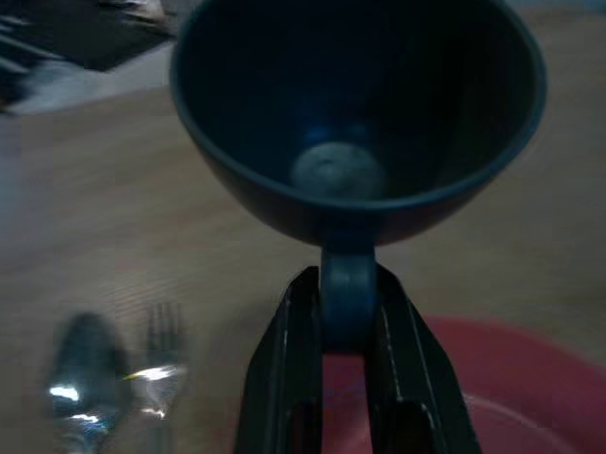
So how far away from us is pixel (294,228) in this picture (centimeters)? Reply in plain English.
Somewhere near 8.9 cm.
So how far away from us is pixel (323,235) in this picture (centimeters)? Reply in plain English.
Somewhere near 8.7 cm.
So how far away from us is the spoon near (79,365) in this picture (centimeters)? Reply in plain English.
Somewhere near 20.8 cm.
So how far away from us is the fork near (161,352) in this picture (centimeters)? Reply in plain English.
Somewhere near 21.2 cm.
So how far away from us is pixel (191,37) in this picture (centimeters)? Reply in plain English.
Somewhere near 9.9 cm.
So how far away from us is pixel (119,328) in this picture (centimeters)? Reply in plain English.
Somewhere near 22.2 cm.
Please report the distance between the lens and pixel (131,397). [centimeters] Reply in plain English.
Pixel (131,397) sits about 19.7 cm away.
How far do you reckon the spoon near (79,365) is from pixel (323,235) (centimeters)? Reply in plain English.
Approximately 18.5 cm.
